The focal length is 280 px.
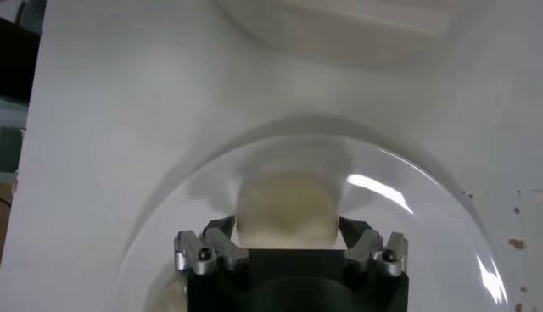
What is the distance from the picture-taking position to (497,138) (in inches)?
10.51

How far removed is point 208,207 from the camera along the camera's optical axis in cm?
23.1

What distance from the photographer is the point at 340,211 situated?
0.24 meters

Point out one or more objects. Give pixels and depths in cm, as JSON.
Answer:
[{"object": "baozi", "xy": [285, 199], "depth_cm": 24.0}]

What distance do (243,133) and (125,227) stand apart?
13.2cm

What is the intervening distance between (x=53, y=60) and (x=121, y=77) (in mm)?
65

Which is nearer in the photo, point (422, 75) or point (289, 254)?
point (289, 254)

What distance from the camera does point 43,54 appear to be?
259mm

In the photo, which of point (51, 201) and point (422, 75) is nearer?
point (51, 201)

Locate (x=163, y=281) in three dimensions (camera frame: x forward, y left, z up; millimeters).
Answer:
(227, 91, -99)

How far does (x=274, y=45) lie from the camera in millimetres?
266

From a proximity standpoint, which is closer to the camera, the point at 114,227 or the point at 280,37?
the point at 114,227

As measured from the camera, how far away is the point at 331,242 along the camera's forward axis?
0.795 feet

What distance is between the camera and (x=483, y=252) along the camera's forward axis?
0.756ft

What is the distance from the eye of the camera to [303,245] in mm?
242

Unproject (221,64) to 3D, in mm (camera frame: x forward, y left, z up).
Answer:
(263, 49, 89)

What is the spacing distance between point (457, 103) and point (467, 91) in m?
0.02

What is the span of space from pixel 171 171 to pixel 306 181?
0.393ft
